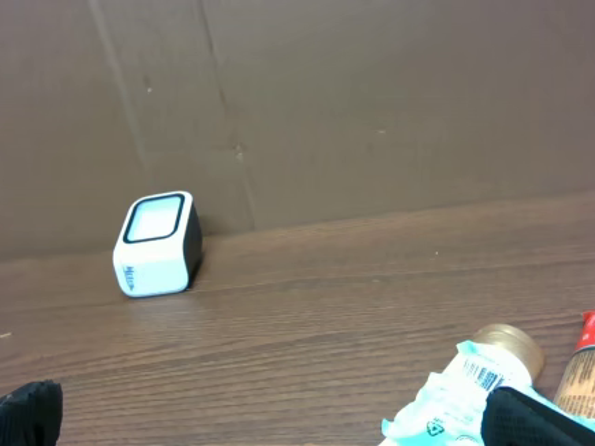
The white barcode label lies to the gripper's right.
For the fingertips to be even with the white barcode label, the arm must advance 12.1 cm.
